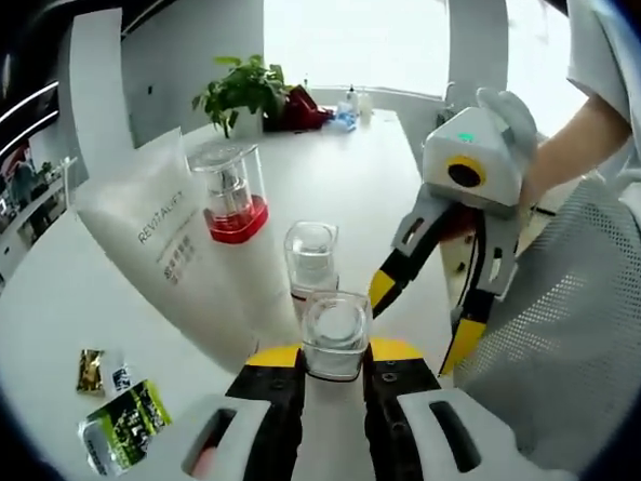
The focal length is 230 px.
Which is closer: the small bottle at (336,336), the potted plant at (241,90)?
The nearer one is the small bottle.
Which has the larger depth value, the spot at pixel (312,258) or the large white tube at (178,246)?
I'd go with the spot at pixel (312,258).
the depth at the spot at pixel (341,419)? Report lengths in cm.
Estimated at 14.1 cm.
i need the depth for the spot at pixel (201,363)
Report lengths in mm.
174 mm.
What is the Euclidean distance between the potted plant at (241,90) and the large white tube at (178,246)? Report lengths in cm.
Straight line: 78.8 cm.
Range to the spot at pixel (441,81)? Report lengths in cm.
About 155.2 cm from the camera.
